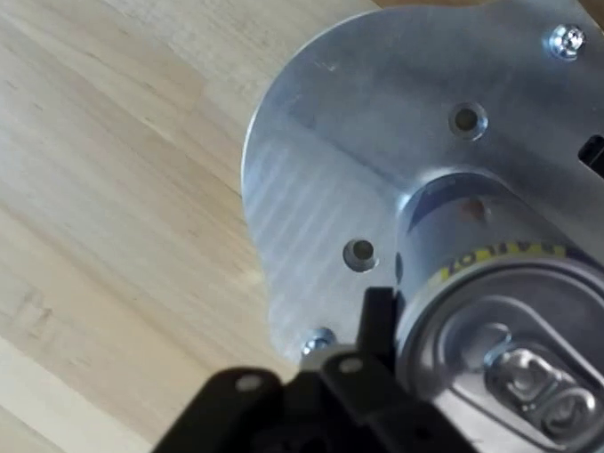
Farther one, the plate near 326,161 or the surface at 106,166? the surface at 106,166
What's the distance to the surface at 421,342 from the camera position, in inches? ~5.2in
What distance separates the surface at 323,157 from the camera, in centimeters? ~26.3cm
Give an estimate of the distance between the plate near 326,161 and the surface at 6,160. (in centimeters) ~16.2cm
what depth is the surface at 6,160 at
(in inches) ~13.0in
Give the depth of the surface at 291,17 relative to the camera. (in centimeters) ~28.6cm
